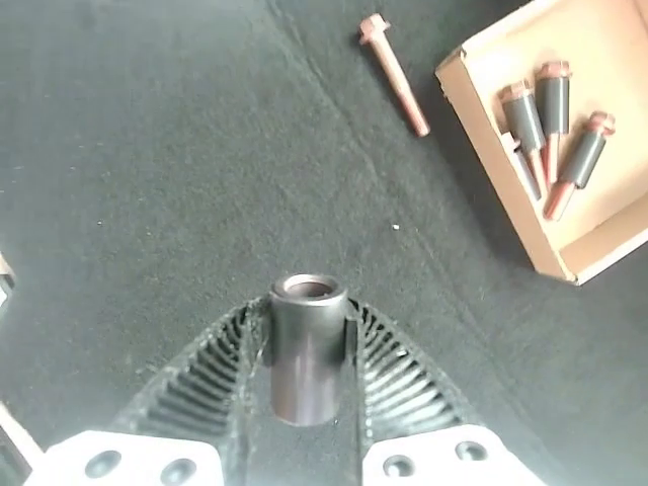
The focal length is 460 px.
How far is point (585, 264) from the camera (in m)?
0.28
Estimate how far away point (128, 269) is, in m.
0.28
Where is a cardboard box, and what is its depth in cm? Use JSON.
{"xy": [617, 51], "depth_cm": 31.4}
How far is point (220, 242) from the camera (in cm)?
28.5
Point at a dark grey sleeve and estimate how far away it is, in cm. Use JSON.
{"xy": [306, 354], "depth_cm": 11.8}
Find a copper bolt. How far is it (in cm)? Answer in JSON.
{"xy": [395, 72], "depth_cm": 28.3}
